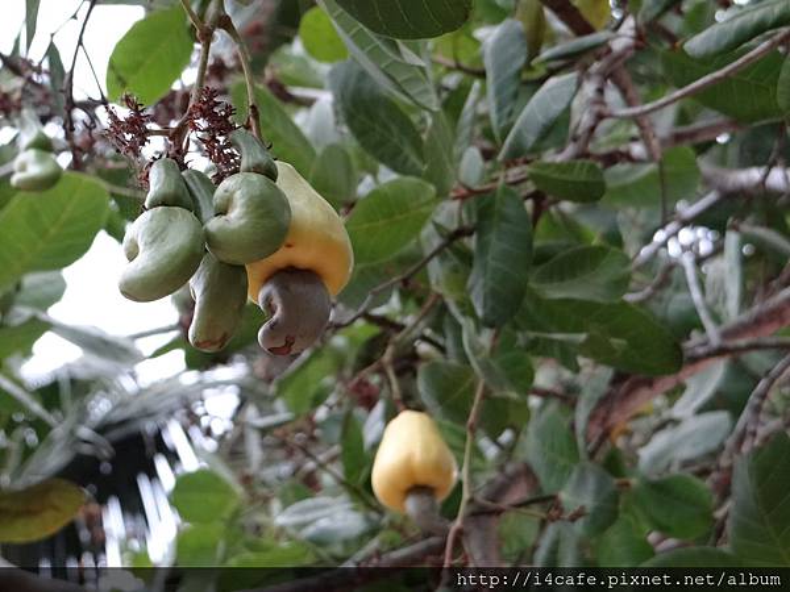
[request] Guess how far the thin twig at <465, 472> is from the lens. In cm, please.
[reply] approx. 89.1 cm
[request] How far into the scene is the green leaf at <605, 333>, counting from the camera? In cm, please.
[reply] approx. 95.3 cm
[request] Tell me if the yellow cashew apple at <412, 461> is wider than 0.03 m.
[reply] yes
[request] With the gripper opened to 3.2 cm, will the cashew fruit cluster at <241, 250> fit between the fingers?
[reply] no
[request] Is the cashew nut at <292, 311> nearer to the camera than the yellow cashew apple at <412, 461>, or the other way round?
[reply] the cashew nut
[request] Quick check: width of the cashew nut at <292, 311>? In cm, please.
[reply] approx. 2.8 cm
